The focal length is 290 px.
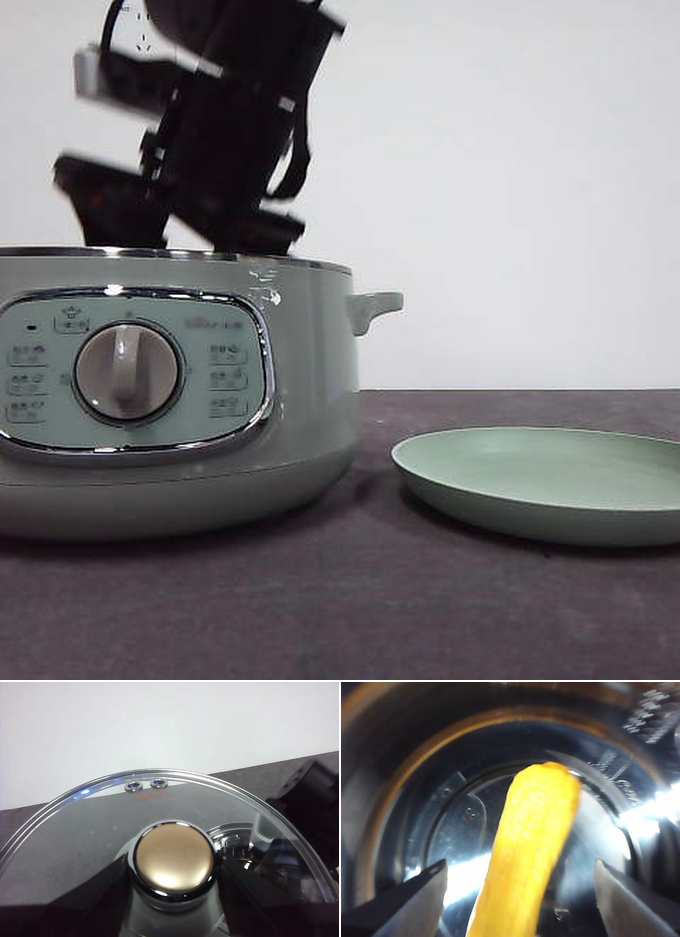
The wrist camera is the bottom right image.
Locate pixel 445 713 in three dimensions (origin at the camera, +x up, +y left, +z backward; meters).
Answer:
(0.047, 0.032, -0.147)

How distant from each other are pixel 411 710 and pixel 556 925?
146 millimetres

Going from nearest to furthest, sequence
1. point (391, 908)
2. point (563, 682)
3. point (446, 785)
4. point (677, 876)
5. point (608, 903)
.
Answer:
point (391, 908) → point (608, 903) → point (563, 682) → point (677, 876) → point (446, 785)

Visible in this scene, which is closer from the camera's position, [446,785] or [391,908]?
[391,908]

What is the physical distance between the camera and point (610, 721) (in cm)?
14.5

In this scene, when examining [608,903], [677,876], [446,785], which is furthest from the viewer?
[446,785]

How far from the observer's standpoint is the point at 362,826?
149 mm

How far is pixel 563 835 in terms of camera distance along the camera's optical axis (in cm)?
14.2

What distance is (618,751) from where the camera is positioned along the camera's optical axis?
6.28 inches

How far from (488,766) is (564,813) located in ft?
0.23

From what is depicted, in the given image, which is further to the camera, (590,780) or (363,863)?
(590,780)

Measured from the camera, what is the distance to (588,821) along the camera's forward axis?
195 mm

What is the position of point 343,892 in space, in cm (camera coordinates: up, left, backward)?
(-3.9, 7.8, -14.2)

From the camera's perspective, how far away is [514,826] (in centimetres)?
14.1

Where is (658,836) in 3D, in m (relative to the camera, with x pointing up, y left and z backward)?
(-0.016, -0.085, -0.166)

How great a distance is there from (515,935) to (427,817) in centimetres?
9.5

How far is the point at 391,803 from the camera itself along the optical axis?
16.1 cm

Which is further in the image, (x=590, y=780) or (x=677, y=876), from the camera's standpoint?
(x=590, y=780)

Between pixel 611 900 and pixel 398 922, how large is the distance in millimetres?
75

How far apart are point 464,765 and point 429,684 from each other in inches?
2.31

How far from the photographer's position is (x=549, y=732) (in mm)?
167

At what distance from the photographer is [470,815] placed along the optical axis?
19.8cm

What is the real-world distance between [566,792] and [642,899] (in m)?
0.06
